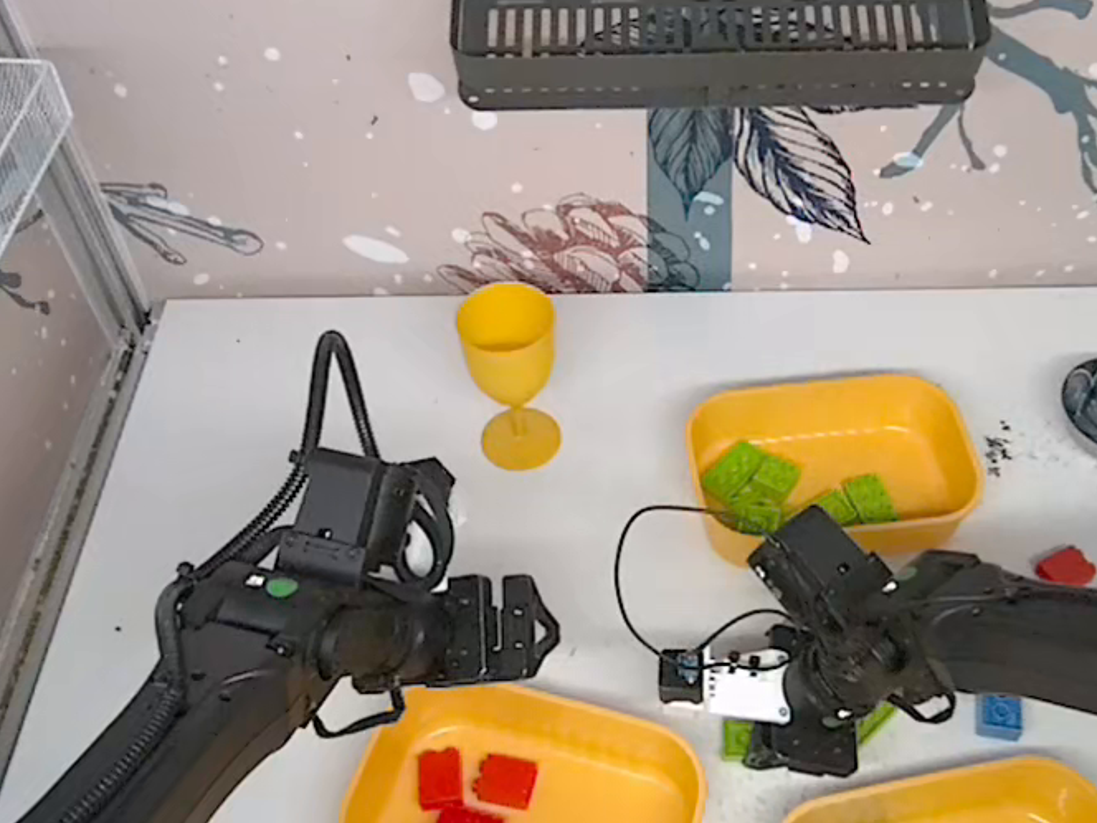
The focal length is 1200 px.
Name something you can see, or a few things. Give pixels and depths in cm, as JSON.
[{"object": "small red lego brick", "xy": [436, 772], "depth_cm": 91.7}, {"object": "red lego brick", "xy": [499, 780], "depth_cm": 90.7}, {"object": "black hanging wire basket", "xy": [537, 25], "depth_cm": 97.2}, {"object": "yellow plastic goblet", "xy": [506, 331], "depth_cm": 105.6}]
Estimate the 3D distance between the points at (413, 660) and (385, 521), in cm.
9.8
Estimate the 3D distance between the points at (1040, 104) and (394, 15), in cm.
60.0
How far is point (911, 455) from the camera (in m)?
1.103
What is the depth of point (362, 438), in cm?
78.6
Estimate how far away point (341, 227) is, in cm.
124.0
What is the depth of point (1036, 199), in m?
1.223
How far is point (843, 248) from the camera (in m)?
1.266
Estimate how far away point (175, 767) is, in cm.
50.8
